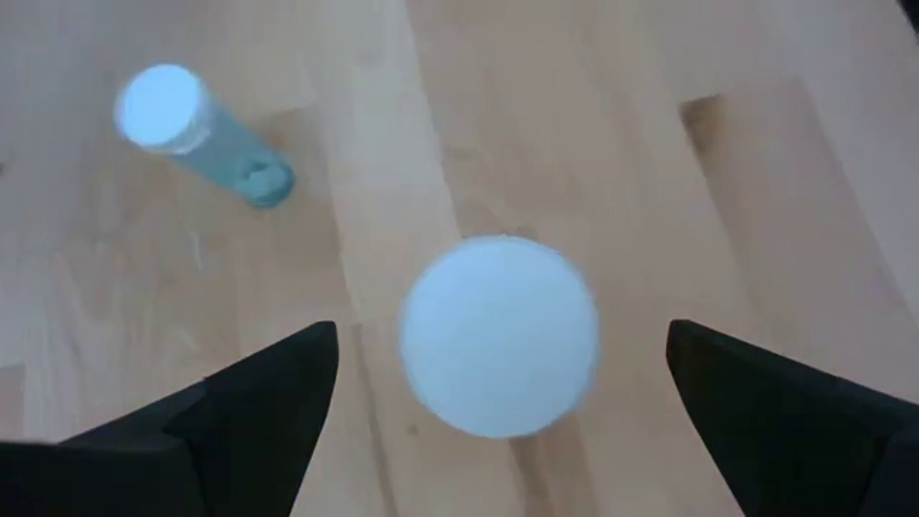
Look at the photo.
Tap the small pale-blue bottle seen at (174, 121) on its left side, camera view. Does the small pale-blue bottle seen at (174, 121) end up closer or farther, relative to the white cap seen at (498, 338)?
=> closer
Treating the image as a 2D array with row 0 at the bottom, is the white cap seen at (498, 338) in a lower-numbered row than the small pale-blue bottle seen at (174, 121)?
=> yes
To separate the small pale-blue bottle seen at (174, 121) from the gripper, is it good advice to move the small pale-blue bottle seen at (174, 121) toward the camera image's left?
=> yes
